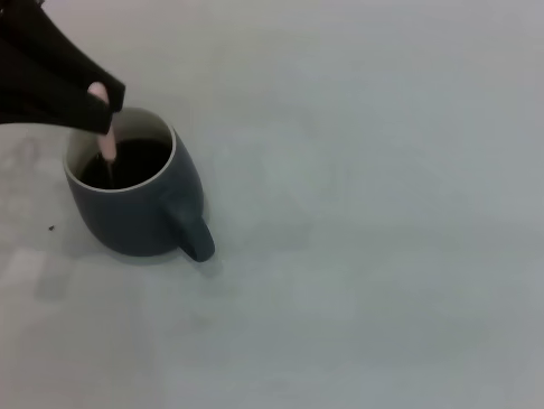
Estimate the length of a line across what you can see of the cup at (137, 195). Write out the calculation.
Real span ≈ 9.2 cm
Edge pixels: (83, 218), (196, 171)
Apparent span = sqrt((196 - 83)^2 + (218 - 171)^2) = 122 px
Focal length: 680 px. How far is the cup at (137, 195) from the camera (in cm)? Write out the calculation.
Depth = focal length * real span / apparent span = 680 * 9.2 / 122 = 51.3 cm
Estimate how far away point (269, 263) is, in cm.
54.5
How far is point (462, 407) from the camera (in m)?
0.487
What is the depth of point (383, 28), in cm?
68.2
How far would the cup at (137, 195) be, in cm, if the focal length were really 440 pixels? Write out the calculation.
Depth = focal length * real span / apparent span = 440 * 9.2 / 122 = 33.2 cm
